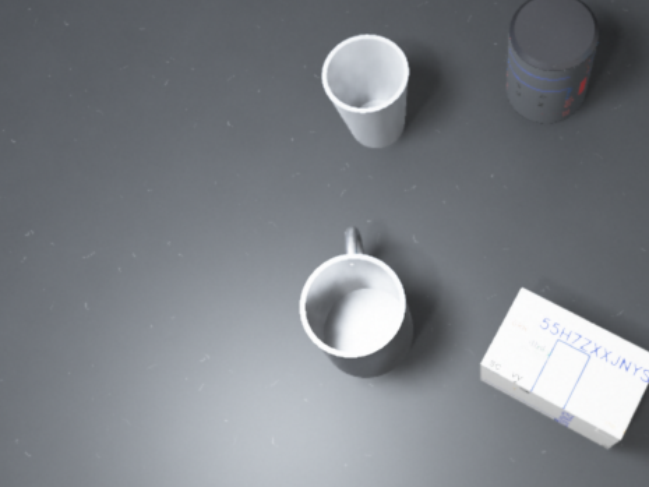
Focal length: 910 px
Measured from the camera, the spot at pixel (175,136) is 894mm away.
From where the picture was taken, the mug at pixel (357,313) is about 806mm away.
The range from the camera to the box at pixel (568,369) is 690mm.
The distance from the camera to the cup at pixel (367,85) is 844mm.
